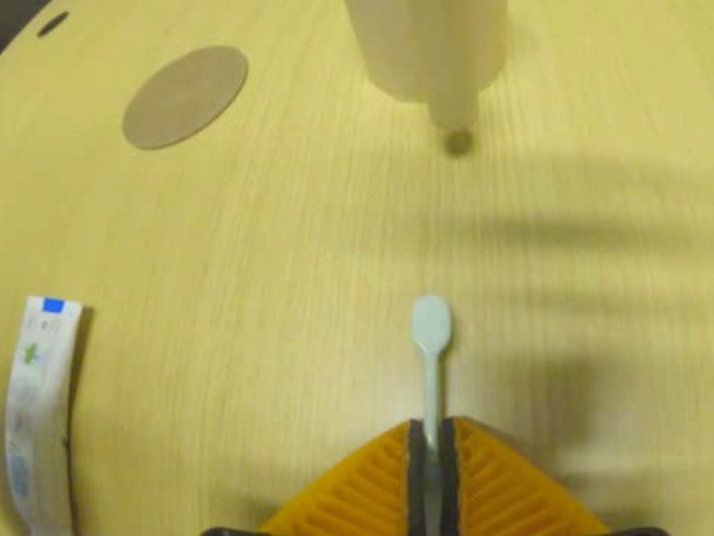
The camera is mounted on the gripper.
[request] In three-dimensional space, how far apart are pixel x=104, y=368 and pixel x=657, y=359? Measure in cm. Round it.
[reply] 23
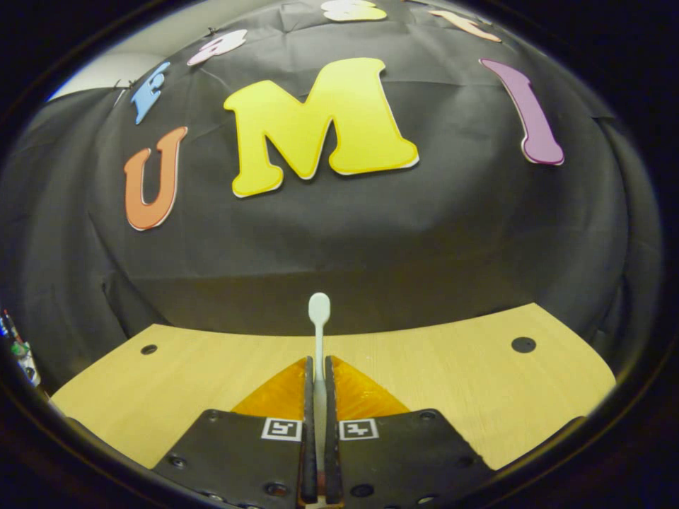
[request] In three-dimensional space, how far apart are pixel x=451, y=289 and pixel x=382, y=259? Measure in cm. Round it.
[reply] 15
